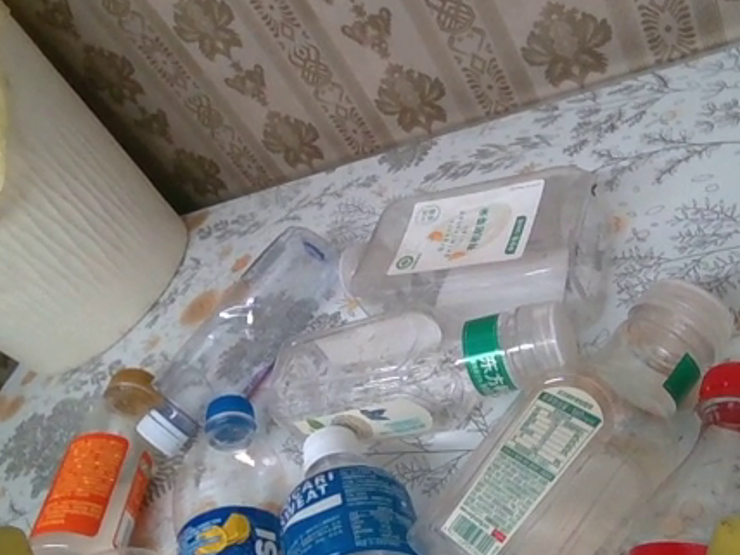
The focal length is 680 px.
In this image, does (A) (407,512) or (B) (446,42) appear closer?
(A) (407,512)

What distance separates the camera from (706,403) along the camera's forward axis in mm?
256

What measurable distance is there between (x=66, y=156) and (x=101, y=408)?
0.225 m

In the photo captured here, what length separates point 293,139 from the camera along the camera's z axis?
2.230ft

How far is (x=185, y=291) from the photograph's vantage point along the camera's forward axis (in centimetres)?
63.3

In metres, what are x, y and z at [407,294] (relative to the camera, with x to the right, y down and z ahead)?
(0.021, 0.010, 0.384)

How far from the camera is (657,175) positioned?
1.347ft

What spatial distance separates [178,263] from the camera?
0.675m

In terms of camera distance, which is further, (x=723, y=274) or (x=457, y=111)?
(x=457, y=111)

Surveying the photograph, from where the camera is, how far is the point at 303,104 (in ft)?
2.110

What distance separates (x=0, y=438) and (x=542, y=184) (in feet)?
1.839

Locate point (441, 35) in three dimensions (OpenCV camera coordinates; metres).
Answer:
(0.058, -0.195, 0.549)

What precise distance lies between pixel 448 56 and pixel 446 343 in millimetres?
308

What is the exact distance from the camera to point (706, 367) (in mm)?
283

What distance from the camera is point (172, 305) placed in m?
0.629

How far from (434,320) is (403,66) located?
0.982ft

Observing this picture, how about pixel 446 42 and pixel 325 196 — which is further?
pixel 325 196
